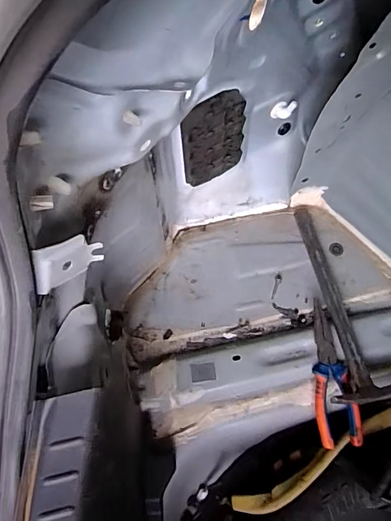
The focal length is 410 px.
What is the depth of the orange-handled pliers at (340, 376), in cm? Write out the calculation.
Opposite edges: (314, 300), (334, 446)
Actual size across the view ~ 20.9 cm
Size in the image = sqrt((334 - 314)**2 + (446 - 300)**2) = 147 px
Distance from the camera = focal length * actual size / size in the image = 410 * 20.9 / 147 = 58.3 cm
